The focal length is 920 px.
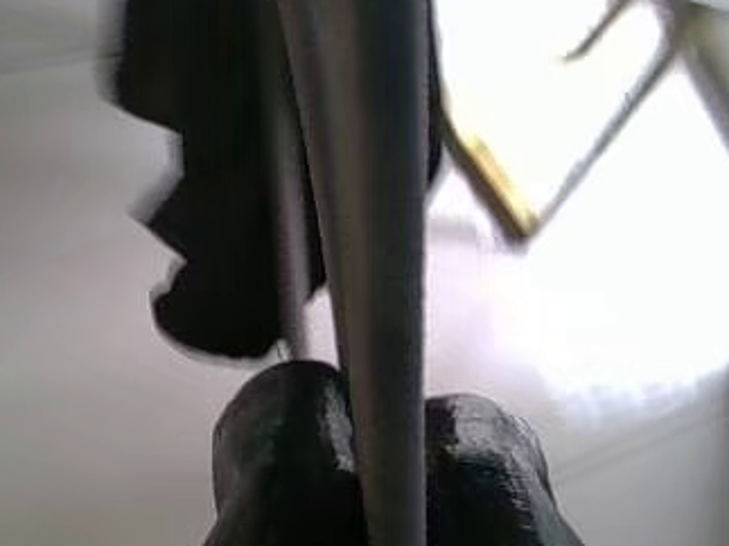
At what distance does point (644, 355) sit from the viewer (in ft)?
3.58

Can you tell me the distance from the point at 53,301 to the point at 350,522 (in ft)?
2.68

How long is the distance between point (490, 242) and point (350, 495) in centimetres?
100.7

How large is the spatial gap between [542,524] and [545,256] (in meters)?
1.04

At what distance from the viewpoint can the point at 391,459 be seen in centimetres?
6.4

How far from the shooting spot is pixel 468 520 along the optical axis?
0.07 m

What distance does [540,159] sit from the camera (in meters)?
1.10

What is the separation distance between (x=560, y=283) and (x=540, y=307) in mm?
46

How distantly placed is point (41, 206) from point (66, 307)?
0.336ft

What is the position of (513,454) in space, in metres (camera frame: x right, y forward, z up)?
(0.012, 0.073, -0.014)

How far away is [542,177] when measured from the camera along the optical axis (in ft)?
3.58

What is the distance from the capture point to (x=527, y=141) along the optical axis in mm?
1105

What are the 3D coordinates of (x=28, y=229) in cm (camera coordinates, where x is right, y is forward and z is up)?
(-31.9, 84.3, 4.1)

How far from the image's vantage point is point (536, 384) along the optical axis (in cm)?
101.5

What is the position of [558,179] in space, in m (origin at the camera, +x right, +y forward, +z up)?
(0.222, 1.104, 0.107)

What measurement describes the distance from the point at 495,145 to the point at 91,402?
1.795ft

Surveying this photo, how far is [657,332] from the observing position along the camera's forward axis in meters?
1.11

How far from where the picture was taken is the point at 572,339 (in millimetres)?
1059
